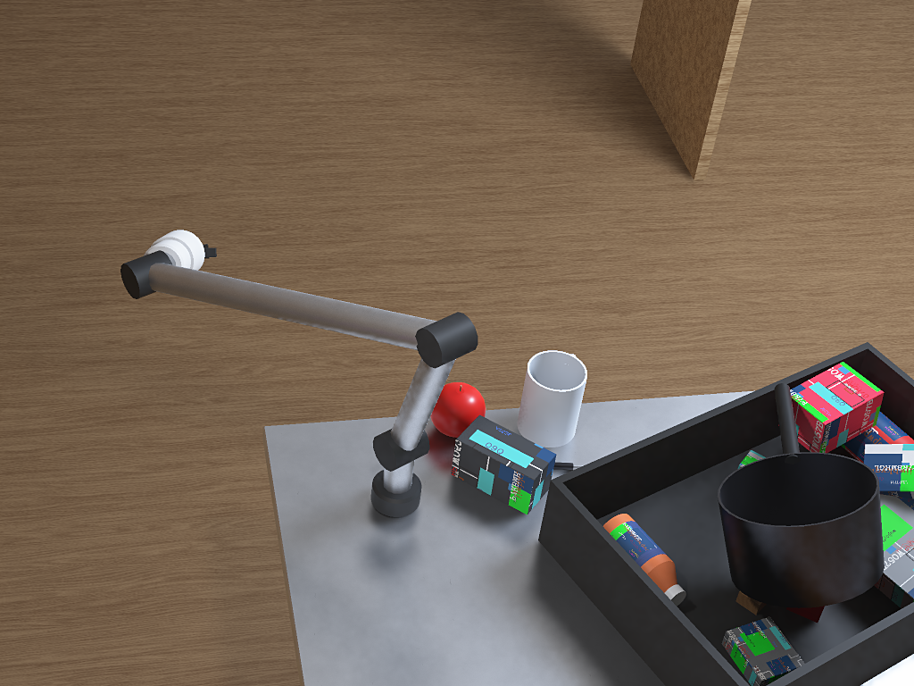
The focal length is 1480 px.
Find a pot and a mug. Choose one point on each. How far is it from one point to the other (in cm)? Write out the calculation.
Pot: pixel (801, 499), depth ≈ 197.3 cm
Mug: pixel (550, 406), depth ≈ 210.7 cm
Gap across the image ≈ 34.8 cm
Depth gap = 210.7 − 197.3 = 13.4 cm
Distance = √(gap across the image² + depth gap²) = √(34.8² + 13.4²) = 37.3 cm
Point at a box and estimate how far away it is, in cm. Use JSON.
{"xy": [761, 651], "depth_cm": 187.9}
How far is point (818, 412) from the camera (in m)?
2.07
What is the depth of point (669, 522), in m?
2.07
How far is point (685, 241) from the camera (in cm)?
367.1
